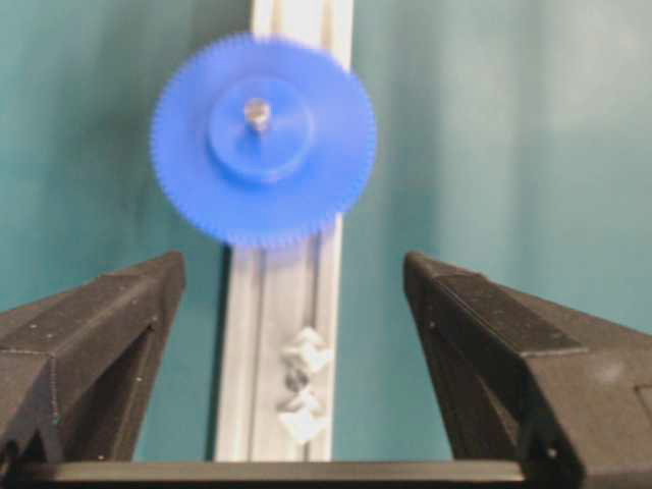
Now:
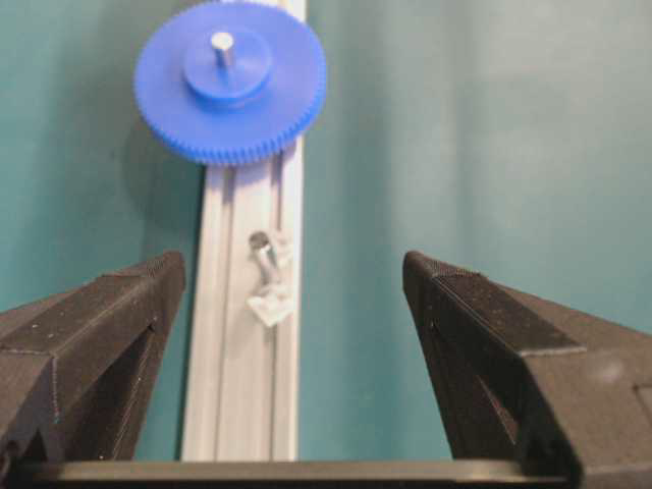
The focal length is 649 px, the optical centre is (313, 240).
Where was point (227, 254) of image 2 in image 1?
[257, 349]
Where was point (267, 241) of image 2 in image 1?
[306, 379]
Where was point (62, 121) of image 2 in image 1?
[67, 162]
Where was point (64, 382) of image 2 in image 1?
on the gripper
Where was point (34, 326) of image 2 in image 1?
on the gripper
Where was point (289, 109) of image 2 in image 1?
[332, 187]
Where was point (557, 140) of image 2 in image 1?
[634, 212]
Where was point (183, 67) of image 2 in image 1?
[208, 131]
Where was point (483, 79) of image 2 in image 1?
[553, 130]
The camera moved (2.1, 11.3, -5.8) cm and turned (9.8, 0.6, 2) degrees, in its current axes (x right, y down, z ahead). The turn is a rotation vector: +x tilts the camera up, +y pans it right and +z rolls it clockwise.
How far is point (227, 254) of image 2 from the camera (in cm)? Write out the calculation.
Match in image 1: (257, 349)
Lens distortion: small
With the camera's turn undone = (257, 349) rotated by (-9.8, -0.6, -2) degrees = (253, 470)
Disparity in y = 470 − 254 = 216 px
Pixels from centre = 470 − 240 = 230 px
Depth = (focal length × move down − pixels from centre × move ahead) ÷ disparity = (649 × 11.3 − 230 × (-5.8)) ÷ 216 = (7333.7 − (-1334)) ÷ 216 = 8667.7 ÷ 216 = 40.1 cm
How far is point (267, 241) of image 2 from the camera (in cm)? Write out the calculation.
Match in image 1: (306, 379)
Lens distortion: small
With the camera's turn undone = (306, 379) rotated by (-9.8, -0.6, -2) degrees = (306, 501)
Disparity in y = 501 − 241 = 260 px
Pixels from centre = 501 − 240 = 261 px
Depth = (focal length × move down − pixels from centre × move ahead) ÷ disparity = (649 × 11.3 − 261 × (-5.8)) ÷ 260 = (7333.7 − (-1513.8)) ÷ 260 = 8847.5 ÷ 260 = 34.0 cm
